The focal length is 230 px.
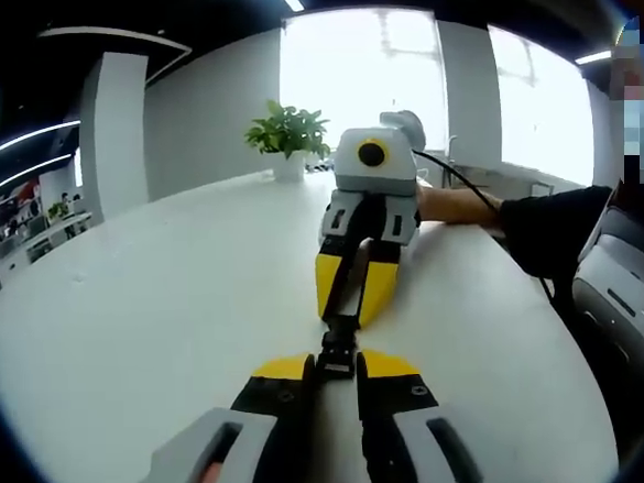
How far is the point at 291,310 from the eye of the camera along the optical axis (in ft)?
0.579

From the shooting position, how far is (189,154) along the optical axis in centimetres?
258.0

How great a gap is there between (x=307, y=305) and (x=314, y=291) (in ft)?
0.069

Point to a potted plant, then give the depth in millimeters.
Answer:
(288, 135), 885 millimeters

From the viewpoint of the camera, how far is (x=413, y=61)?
67.47 inches

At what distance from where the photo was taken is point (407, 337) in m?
0.138

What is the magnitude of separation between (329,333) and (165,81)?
3952 millimetres

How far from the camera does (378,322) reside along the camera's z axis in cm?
15.6

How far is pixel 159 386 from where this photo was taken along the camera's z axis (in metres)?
0.098

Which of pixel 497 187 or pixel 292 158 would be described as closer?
pixel 292 158

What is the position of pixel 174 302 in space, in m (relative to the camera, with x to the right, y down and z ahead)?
(-0.141, 0.057, 0.186)

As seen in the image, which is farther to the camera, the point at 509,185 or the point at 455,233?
the point at 509,185

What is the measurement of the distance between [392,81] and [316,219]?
2.268m

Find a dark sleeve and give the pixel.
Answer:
(554, 228)

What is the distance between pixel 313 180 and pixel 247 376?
85.0cm

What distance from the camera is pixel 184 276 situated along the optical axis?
23.2 centimetres

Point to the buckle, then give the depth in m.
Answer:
(339,341), 0.124 m

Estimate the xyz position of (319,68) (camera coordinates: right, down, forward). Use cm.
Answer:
(-3.4, -182.9, 197.6)

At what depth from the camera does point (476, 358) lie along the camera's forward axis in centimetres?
10.9

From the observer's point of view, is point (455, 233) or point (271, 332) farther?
point (455, 233)

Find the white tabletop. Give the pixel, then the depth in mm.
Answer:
(152, 300), 185 mm
